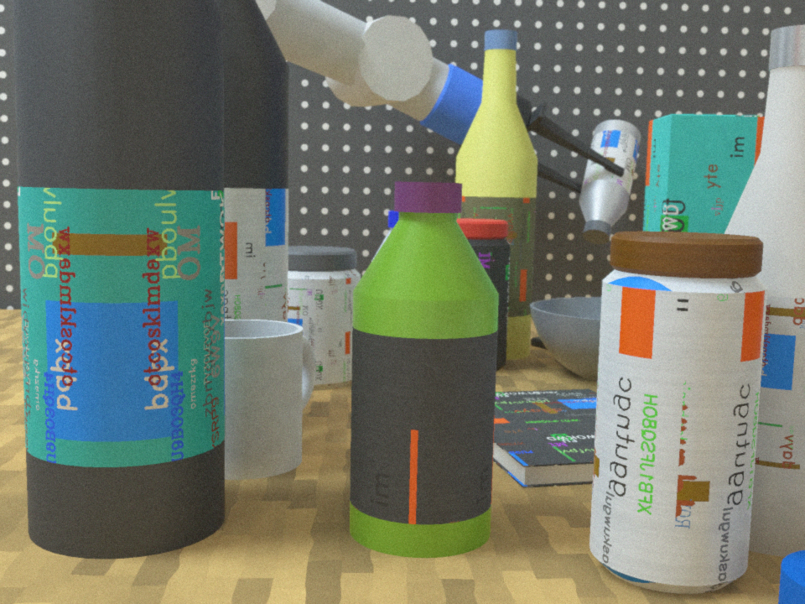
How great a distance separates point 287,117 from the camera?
589 mm

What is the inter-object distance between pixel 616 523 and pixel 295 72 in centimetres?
84.6

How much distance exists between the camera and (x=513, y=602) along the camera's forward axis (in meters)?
0.36

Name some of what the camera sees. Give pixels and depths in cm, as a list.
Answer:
- bottle [605,184]: 103.8 cm

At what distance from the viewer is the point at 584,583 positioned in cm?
37.8

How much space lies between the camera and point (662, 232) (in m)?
0.39

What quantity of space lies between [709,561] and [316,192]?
830mm

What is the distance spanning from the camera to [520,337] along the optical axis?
0.87m

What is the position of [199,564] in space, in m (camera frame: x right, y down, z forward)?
(-0.085, 0.110, 0.388)

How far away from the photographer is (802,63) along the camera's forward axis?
39.9 centimetres

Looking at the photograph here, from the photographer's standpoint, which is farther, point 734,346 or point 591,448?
point 591,448

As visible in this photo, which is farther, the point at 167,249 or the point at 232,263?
the point at 232,263

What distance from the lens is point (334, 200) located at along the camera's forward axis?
1.13 m

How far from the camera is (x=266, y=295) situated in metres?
0.58

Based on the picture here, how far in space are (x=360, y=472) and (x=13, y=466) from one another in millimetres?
224

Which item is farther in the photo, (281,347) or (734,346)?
(281,347)

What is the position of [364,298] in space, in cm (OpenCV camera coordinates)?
(-1.6, -0.2, 40.0)

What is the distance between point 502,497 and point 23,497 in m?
0.24
